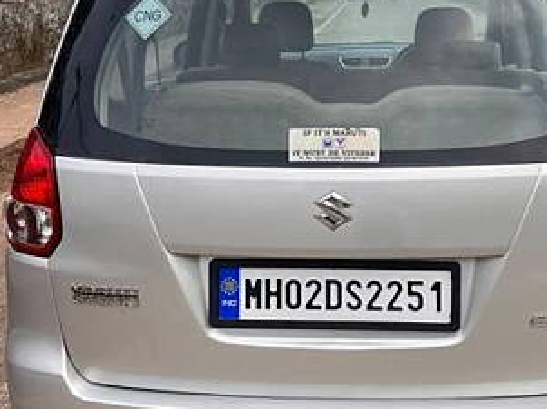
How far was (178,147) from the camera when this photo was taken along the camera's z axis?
2.39 m

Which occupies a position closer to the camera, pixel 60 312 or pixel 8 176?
pixel 60 312

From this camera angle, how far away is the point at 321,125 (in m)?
2.36

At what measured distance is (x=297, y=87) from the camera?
246 centimetres

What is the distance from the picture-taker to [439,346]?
2.30 meters

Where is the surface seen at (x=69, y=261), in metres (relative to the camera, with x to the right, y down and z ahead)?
(-0.48, 0.14, 2.44)

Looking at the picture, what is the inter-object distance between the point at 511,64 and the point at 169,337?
1.06 meters

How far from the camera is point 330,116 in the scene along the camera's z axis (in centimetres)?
237

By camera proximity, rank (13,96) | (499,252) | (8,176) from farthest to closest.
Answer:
(13,96)
(8,176)
(499,252)

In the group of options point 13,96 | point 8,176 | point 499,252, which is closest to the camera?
point 499,252

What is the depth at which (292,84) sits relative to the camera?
2.48 metres

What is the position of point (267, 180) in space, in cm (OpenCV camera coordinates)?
(-1, -6, 230)

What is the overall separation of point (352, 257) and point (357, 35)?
209 cm

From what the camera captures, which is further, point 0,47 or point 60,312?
point 0,47

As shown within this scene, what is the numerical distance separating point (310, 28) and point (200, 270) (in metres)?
0.86

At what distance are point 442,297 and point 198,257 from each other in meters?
0.57

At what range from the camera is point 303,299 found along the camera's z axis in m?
2.34

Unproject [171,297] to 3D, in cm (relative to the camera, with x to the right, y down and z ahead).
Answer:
(-24, 22, 236)

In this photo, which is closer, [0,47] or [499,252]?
[499,252]

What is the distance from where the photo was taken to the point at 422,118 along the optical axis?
235 cm

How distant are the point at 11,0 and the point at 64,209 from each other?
937cm

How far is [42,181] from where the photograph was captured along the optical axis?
8.13 feet

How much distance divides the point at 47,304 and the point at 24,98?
27.0 feet
